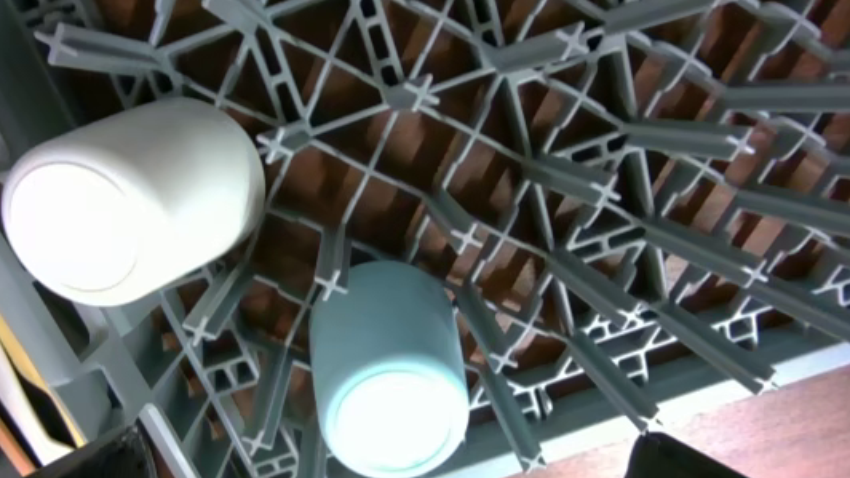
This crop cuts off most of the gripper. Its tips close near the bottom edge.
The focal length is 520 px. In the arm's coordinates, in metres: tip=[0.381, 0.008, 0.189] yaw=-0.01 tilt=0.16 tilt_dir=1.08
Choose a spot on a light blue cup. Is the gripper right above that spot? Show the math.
Light blue cup: pixel (385, 373)
Where the gripper would land: (363, 229)
Error right in the image ≈ 0.006 m
Error up in the image ≈ -0.034 m
Image right, in the arm's axes = (cos(yaw), sin(yaw)) = (cos(-0.01), sin(-0.01)) = (1.000, -0.010)
Image up, in the arm's axes = (-sin(yaw), cos(yaw)) = (0.010, 1.000)
Move = error right · image right + error up · image up = 0.006 · (1.000, -0.010) + (-0.034) · (0.010, 1.000) = (0.006, -0.034) m
Goal = tip + move = (0.381, 0.008) + (0.006, -0.034) = (0.387, -0.026) m
Length of the move = √(0.006² + (-0.034)²) = 0.035 m
Lined up (within 0.02 m)? 0.035 ≥ 0.02, so no
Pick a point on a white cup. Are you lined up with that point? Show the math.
White cup: pixel (128, 207)
Where the gripper would land: (363, 229)
Error right in the image ≈ -0.078 m
Error up in the image ≈ 0.031 m
Image right, in the arm's axes = (cos(yaw), sin(yaw)) = (cos(-0.01), sin(-0.01)) = (1.000, -0.010)
Image up, in the arm's axes = (-sin(yaw), cos(yaw)) = (0.010, 1.000)
Move = error right · image right + error up · image up = -0.078 · (1.000, -0.010) + 0.031 · (0.010, 1.000) = (-0.078, 0.032) m
Goal = tip + move = (0.381, 0.008) + (-0.078, 0.032) = (0.303, 0.040) m
Length of the move = √((-0.078)² + 0.032²) = 0.084 m
Lined up (within 0.02 m)? 0.084 ≥ 0.02, so no
